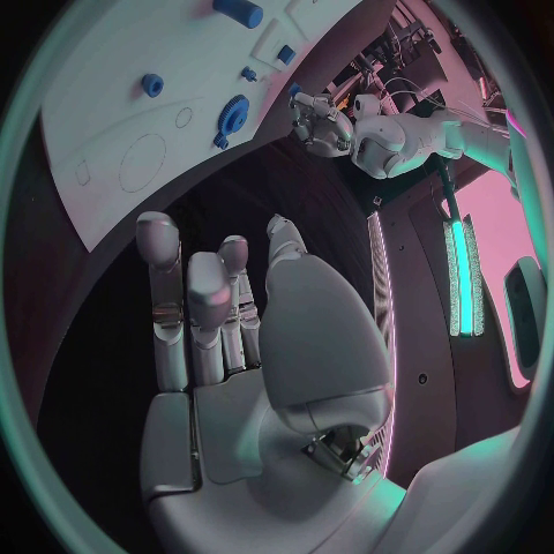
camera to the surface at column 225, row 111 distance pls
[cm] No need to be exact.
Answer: approximately 17cm
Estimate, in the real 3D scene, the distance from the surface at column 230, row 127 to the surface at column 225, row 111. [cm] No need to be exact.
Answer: approximately 3cm
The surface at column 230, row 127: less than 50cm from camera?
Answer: yes
